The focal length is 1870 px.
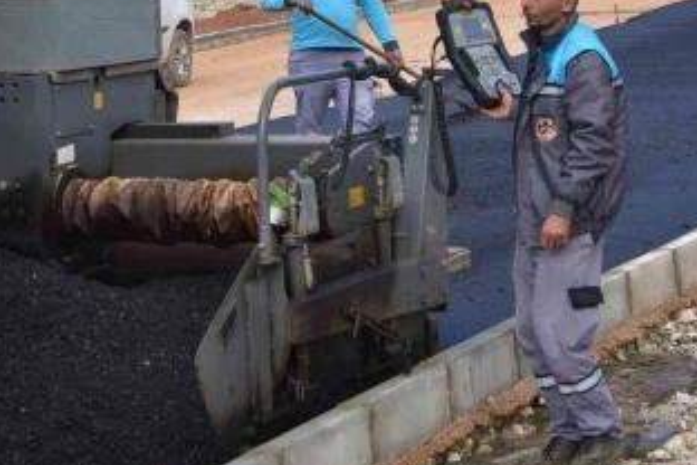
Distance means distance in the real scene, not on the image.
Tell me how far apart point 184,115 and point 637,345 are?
28.8 ft

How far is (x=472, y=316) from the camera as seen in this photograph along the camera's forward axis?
8.99 m

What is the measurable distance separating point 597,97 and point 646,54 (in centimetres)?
1527

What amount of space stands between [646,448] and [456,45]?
1603 millimetres

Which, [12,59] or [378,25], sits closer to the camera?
[12,59]

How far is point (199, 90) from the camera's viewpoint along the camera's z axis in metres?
18.6

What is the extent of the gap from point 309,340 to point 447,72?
1363 millimetres

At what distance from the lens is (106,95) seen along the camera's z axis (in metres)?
7.19

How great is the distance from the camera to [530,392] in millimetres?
7704

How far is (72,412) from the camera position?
6.50 m

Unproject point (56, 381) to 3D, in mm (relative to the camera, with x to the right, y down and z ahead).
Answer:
(-1020, 520, 6547)

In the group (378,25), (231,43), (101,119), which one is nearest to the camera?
(101,119)

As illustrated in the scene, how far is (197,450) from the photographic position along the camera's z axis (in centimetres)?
653

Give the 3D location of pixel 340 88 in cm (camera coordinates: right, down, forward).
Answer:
(-4, -75, 970)

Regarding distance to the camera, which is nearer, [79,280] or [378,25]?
[79,280]

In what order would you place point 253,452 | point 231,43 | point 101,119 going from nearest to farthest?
1. point 253,452
2. point 101,119
3. point 231,43

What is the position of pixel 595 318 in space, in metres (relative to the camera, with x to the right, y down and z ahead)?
(0.86, 0.30, 6.67)

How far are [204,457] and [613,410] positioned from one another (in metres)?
1.47

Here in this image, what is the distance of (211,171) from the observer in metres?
7.31

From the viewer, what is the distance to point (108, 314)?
6824 millimetres

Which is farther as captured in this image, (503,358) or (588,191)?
(503,358)

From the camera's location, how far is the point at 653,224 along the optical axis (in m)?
11.3

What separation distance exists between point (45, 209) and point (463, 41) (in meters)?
1.66
